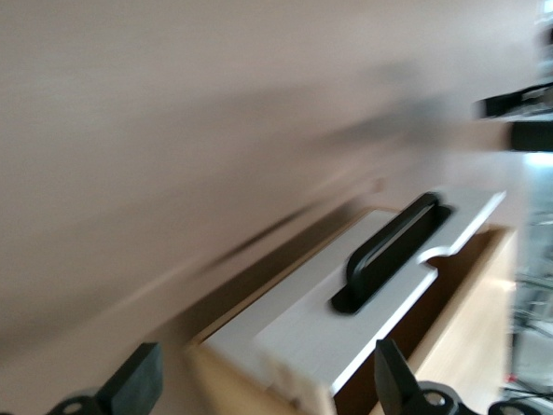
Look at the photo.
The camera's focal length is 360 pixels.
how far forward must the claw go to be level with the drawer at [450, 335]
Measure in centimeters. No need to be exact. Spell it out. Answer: eighteen centimetres
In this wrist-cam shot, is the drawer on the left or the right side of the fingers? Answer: right
